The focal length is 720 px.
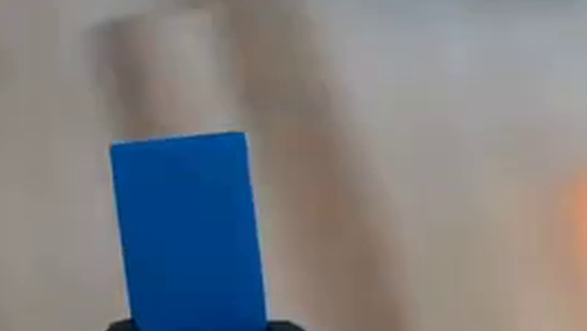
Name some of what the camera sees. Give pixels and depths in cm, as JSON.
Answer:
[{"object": "blue eraser", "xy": [193, 287], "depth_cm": 9.6}]

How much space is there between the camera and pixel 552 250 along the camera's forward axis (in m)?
0.289

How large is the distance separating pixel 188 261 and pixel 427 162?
190 millimetres

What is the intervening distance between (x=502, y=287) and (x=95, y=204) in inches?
5.94

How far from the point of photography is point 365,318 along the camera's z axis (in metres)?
0.251

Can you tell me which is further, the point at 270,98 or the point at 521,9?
the point at 521,9

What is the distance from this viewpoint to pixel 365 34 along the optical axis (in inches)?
10.97

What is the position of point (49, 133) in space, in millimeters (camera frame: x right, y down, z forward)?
(-78, -11, 221)

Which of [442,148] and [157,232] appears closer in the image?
[157,232]

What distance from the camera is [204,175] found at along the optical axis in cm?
9.7

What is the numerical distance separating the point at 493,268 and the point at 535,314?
0.023 m

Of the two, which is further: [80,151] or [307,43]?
[307,43]

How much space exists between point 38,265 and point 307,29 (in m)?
0.129

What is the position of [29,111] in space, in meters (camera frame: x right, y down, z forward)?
(-0.084, -0.018, 0.220)

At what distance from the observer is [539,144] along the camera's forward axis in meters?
0.298

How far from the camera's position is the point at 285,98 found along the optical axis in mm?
259

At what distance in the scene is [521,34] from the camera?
307 mm

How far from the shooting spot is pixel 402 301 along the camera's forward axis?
0.847 ft
